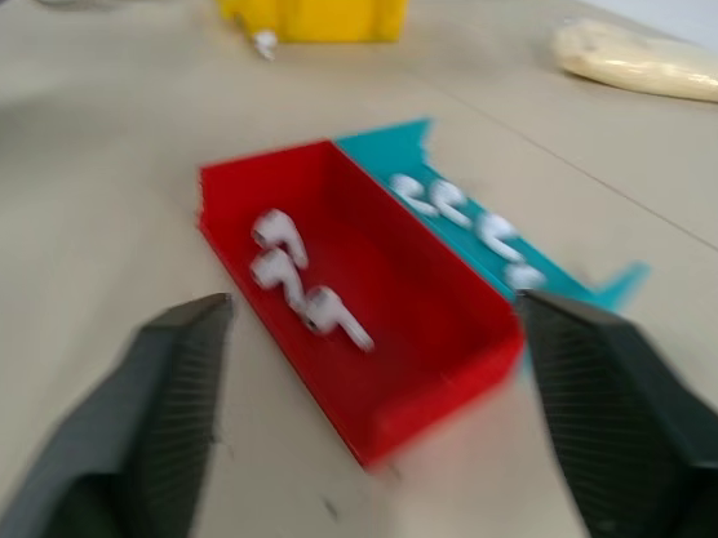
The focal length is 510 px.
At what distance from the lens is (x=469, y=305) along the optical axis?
0.219m

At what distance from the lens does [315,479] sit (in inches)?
6.60

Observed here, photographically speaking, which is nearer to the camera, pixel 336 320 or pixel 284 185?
pixel 336 320

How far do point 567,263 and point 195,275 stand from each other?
196 mm

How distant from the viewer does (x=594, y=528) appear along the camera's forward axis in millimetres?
72

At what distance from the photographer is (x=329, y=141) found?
10.69 inches

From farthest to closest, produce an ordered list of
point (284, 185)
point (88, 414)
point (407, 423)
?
point (284, 185)
point (407, 423)
point (88, 414)

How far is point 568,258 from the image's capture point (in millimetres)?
285

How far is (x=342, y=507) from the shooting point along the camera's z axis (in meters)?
0.162

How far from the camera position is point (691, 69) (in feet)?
1.603

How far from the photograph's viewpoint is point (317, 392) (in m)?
0.194

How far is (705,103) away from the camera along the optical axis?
50.3cm

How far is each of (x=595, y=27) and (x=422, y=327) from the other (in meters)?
0.433

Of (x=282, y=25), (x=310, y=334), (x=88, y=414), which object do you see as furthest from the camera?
(x=282, y=25)

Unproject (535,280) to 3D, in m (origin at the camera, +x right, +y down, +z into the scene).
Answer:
(0.086, 0.006, 0.251)

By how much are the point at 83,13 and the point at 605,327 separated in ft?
1.746

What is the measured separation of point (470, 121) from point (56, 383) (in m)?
0.335

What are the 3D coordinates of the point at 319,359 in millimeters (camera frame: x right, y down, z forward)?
(-16, 37, 206)

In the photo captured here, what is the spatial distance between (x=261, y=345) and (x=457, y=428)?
0.085 metres

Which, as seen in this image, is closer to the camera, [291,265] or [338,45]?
[291,265]

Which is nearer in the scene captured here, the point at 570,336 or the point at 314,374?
the point at 570,336

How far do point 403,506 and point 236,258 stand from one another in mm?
136

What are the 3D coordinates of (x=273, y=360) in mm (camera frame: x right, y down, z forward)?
(-35, 37, 205)
